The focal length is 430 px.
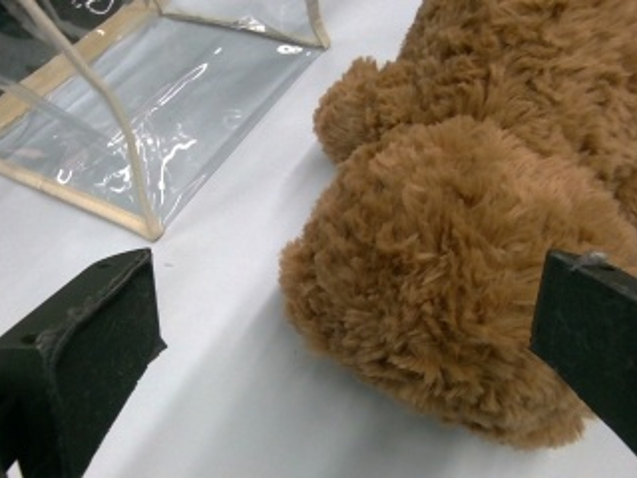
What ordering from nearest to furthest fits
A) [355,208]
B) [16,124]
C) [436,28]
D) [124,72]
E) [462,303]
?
[462,303] → [355,208] → [436,28] → [16,124] → [124,72]

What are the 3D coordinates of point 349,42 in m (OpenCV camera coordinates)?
(0.029, -0.182, 0.400)

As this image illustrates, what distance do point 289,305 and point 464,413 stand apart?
3.22 inches

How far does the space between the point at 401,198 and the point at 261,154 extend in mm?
199

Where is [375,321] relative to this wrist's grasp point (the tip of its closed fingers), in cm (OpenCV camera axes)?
(1.3, 2.2, 3.8)

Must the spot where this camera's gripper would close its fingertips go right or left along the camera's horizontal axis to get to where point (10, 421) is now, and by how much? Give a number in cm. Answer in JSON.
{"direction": "left", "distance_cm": 5.0}

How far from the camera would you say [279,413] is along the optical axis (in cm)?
21.9

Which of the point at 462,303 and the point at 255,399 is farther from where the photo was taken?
the point at 255,399

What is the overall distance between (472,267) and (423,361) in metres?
0.04

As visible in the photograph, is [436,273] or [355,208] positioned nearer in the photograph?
[436,273]

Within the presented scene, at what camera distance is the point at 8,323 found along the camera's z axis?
259 millimetres

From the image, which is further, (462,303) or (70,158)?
(70,158)

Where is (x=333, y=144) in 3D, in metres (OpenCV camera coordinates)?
(0.009, -0.056, 0.256)

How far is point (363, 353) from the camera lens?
0.16 meters

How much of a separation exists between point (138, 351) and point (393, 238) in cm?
9.0

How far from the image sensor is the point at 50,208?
31.1cm

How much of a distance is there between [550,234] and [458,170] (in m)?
0.03

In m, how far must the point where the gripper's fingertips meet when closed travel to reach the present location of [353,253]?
0.04

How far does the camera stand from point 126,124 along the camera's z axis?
24.2 centimetres

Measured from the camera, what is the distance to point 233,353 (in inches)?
9.41

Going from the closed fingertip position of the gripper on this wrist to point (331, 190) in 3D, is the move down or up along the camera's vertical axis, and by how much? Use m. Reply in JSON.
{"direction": "up", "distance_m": 0.028}

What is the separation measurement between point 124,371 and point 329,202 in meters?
0.12

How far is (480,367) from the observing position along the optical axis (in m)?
0.14

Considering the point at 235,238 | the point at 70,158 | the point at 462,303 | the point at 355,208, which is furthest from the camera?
the point at 70,158

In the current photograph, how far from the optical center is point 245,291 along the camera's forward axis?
0.26 meters

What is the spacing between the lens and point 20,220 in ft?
1.00

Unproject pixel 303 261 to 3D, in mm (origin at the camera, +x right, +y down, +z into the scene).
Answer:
(-6, 10, 185)
